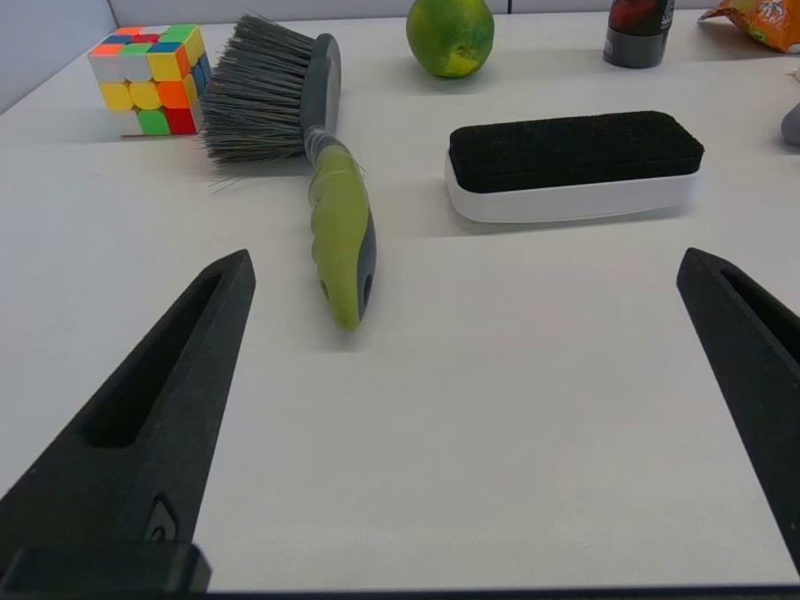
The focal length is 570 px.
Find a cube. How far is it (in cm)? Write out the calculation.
Location: (152, 69)
Edge pixels: (148, 26), (151, 134)
Size in pixels = sqrt((151 - 148)**2 + (134 - 26)**2) = 108 px
Physical size ~ 7.2 cm
Depth = focal length * physical size / size in pixels = 570 * 7.2 / 108 = 38.0 cm
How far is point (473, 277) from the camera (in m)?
0.265
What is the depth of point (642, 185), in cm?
28.4
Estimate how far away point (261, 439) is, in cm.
20.2
